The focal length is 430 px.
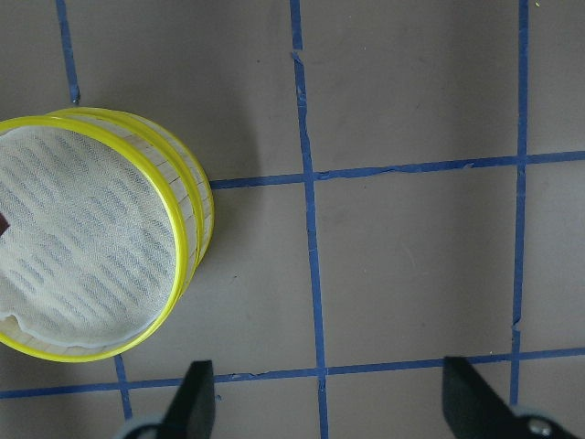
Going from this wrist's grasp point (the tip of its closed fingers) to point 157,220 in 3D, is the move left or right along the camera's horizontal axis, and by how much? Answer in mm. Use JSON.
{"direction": "left", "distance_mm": 135}

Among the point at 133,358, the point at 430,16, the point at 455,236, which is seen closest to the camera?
the point at 430,16

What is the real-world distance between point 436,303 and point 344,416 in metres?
0.184

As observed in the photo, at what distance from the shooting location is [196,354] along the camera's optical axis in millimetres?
516

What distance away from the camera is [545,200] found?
0.476 metres

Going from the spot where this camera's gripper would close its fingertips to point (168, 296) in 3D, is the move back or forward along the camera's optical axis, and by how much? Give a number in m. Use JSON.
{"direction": "forward", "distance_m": 0.235}

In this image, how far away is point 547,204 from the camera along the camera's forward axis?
18.77 inches

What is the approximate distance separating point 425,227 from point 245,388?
292 mm

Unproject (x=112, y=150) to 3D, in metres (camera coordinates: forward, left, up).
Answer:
(0.369, 0.157, 0.060)

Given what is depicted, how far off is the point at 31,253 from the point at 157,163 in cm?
15.7

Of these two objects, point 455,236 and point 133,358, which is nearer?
point 455,236

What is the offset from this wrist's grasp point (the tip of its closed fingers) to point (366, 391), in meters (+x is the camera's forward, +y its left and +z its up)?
(0.365, -0.078, -0.155)

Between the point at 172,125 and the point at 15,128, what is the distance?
0.510ft

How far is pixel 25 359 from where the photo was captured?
0.518 metres

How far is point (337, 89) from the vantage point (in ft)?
1.486

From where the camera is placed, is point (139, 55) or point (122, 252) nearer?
point (122, 252)

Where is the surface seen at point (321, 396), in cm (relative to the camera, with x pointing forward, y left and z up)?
(52.6, -3.3, -21.9)

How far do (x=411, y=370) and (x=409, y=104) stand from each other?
0.315m

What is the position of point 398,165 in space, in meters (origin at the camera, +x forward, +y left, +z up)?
(0.469, -0.115, 0.060)

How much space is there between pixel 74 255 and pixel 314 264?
24.9 cm

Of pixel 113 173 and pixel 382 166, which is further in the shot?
pixel 382 166

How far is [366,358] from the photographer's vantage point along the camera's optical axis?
20.31 inches

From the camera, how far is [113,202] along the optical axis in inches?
15.13

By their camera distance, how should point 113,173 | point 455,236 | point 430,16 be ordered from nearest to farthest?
1. point 113,173
2. point 430,16
3. point 455,236

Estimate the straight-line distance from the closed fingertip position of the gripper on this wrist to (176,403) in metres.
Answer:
0.061

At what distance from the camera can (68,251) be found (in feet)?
1.305

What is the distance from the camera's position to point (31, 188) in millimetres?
382
